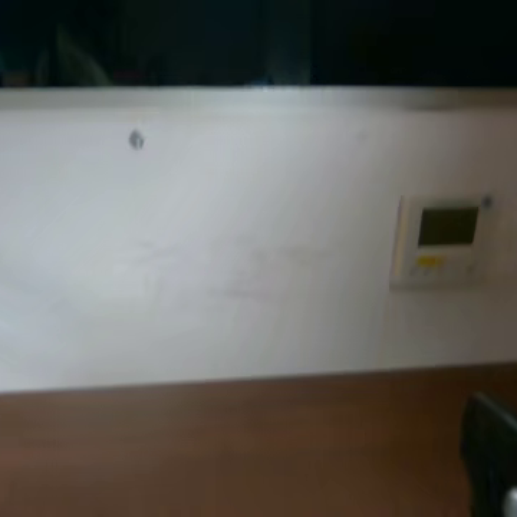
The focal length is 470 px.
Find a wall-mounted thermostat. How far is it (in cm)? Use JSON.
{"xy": [443, 224], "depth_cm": 61.1}
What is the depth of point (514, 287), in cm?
66.9
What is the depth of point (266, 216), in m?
0.601
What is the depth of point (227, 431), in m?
0.562
